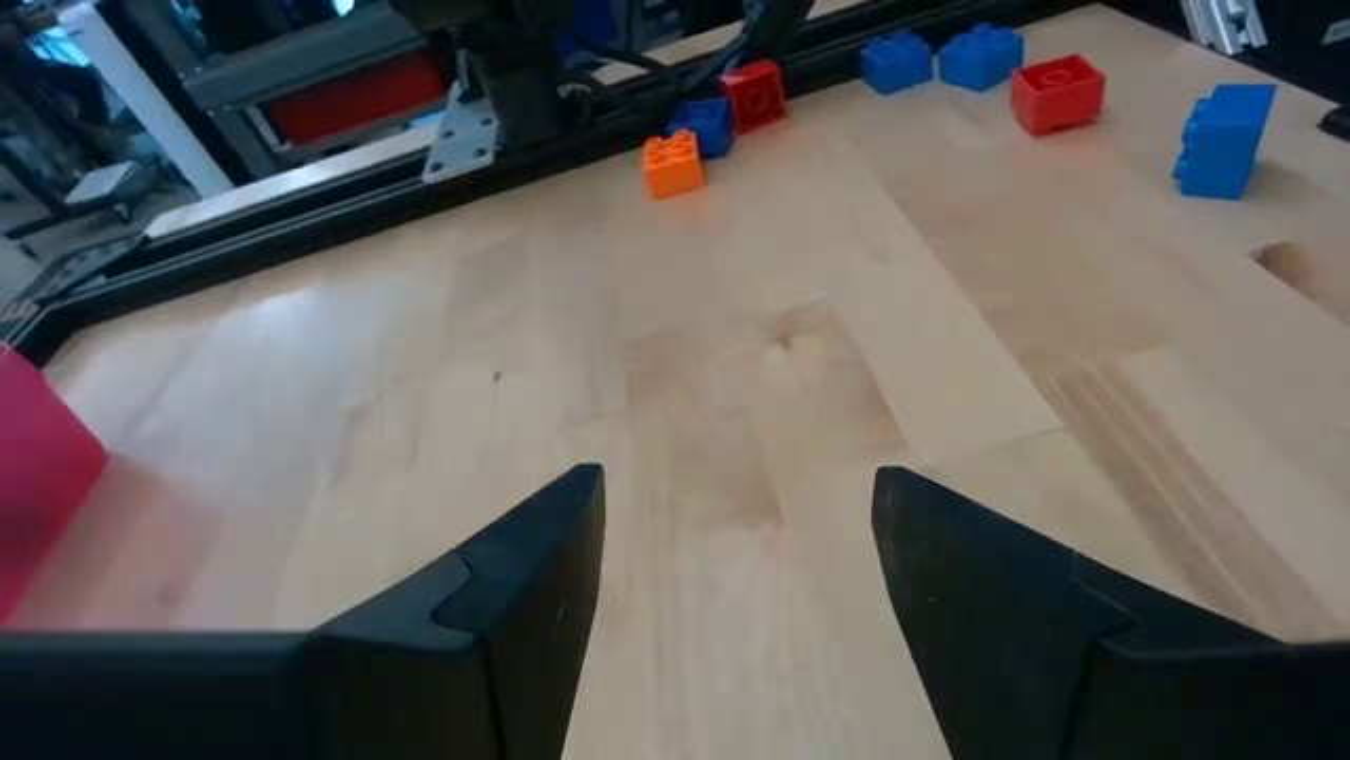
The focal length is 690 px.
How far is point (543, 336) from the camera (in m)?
0.323
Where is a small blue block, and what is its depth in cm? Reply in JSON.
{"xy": [1226, 125], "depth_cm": 25.2}
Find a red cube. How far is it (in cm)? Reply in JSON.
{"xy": [1057, 85], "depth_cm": 31.9}
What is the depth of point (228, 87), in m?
1.894
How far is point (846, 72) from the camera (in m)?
0.427
